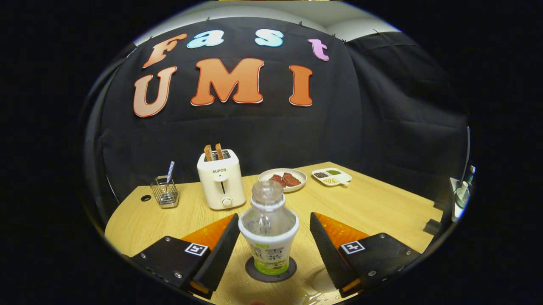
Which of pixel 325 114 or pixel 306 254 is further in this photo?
pixel 325 114

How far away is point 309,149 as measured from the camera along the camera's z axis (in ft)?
2.543

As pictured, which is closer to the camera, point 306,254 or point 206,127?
point 306,254

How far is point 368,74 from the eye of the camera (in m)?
0.733

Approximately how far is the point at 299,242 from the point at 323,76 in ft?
3.126

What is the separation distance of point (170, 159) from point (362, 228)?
0.755m

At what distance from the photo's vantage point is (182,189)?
1.368 feet

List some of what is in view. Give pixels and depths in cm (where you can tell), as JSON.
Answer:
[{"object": "small divided dish", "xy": [331, 176], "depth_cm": 55.9}, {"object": "dark round coaster", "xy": [271, 278]}, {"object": "bottle", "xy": [268, 231], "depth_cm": 9.8}, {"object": "wooden counter", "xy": [381, 203], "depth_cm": 35.1}, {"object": "wire holder", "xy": [164, 191]}, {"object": "cream toaster", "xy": [221, 180], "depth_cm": 32.1}]

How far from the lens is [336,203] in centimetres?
38.4

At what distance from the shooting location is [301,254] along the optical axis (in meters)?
0.207

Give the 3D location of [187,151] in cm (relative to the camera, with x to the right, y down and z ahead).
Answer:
(-38.5, -3.5, 51.7)

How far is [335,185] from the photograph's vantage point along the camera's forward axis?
49.4cm

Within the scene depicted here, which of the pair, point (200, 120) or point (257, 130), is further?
point (257, 130)

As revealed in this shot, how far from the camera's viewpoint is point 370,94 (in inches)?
30.76

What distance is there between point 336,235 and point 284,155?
0.631 meters

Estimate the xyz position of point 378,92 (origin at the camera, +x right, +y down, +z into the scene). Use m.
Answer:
(0.778, -0.568, 0.723)

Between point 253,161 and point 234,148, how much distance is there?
0.115m

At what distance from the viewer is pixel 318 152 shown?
0.808m
